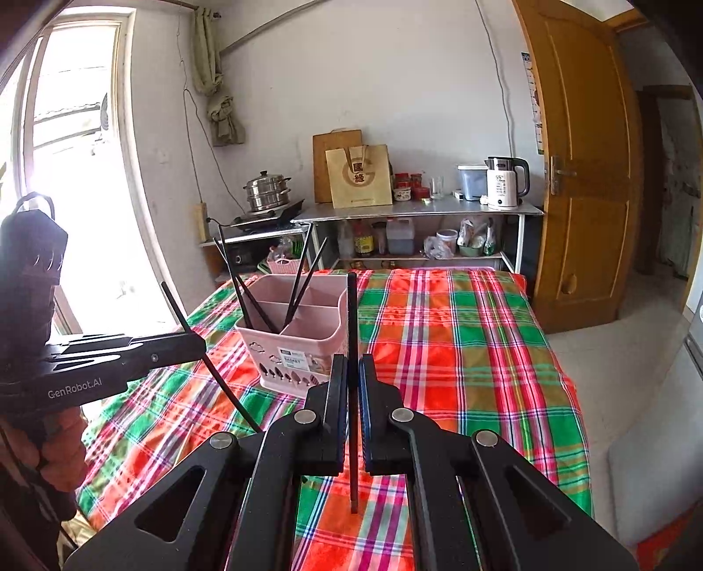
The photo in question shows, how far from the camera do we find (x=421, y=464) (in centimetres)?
5.8

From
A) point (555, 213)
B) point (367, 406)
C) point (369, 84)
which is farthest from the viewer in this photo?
point (369, 84)

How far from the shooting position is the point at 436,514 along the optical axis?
0.041m

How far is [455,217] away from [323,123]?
0.986 meters

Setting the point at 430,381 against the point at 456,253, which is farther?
the point at 456,253

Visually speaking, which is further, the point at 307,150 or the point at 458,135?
the point at 307,150

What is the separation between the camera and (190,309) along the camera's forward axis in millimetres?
1402

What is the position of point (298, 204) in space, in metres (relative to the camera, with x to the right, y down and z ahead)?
(-0.302, -0.532, 1.523)

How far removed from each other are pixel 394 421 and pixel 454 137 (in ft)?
5.352

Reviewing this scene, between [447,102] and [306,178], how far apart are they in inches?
39.42

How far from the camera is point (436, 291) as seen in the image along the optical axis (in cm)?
54.0

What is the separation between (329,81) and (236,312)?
1.501 m

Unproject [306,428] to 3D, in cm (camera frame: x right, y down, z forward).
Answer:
(-1.3, 4.0, 7.3)

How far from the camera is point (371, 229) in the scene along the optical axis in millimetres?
1548

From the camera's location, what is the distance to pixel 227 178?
1.585 meters

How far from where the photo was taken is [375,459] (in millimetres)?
66

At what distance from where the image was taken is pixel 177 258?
1.293m

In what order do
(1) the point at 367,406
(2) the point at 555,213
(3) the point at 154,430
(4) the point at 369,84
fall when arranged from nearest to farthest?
(1) the point at 367,406, (3) the point at 154,430, (2) the point at 555,213, (4) the point at 369,84

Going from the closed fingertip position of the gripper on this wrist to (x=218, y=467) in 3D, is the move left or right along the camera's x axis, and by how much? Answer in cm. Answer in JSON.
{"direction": "left", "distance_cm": 3.6}

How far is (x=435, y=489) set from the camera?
4.8 cm

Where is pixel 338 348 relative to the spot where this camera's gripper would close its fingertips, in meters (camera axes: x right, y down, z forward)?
(-0.014, 0.024, 0.170)

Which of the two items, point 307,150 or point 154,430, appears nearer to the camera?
point 154,430

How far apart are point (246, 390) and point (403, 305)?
1.056ft

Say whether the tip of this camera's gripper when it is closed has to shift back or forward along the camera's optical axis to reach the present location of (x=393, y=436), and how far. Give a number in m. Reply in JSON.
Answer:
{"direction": "back", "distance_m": 0.056}

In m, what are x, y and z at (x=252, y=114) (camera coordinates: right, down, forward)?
(-0.648, -1.209, 1.435)

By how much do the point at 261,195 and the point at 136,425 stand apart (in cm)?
133.7

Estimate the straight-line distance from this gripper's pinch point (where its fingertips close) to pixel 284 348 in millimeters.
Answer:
200
